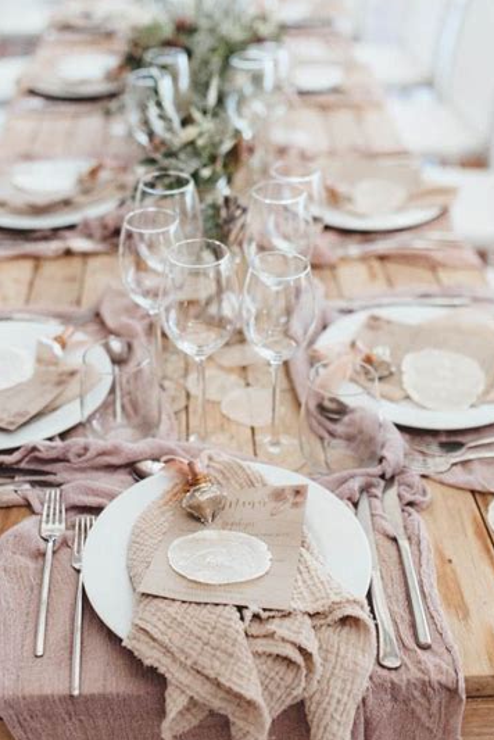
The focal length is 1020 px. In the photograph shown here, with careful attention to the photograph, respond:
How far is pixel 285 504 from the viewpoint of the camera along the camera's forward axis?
1106 mm

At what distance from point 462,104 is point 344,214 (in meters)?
1.42

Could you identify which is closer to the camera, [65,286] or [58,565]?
[58,565]

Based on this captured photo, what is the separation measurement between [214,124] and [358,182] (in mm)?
362

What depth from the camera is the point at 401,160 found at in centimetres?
204

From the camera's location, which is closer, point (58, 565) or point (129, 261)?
point (58, 565)

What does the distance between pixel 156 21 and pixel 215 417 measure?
1.36 m

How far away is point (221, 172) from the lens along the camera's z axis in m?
1.64

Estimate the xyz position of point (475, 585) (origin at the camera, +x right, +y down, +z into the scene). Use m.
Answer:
(0.24, 0.23, 1.09)

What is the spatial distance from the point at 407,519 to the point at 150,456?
311 millimetres

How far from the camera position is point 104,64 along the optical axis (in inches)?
106

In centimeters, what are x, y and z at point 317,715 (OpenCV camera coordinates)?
(6, 31, 93)

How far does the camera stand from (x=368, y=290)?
5.40 ft

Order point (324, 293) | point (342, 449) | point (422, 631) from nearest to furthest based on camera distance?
1. point (422, 631)
2. point (342, 449)
3. point (324, 293)

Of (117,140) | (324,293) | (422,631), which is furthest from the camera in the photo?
(117,140)

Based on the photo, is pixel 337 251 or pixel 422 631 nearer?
pixel 422 631

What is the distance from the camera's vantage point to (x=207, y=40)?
93.4 inches

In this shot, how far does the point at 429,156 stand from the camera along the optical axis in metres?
2.91

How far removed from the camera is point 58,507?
1147 mm

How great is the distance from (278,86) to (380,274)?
0.60m

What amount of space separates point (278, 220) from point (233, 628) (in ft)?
2.42

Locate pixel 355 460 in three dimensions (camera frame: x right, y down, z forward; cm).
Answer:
(13, 11, 123)

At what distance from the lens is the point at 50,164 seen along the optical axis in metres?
2.05
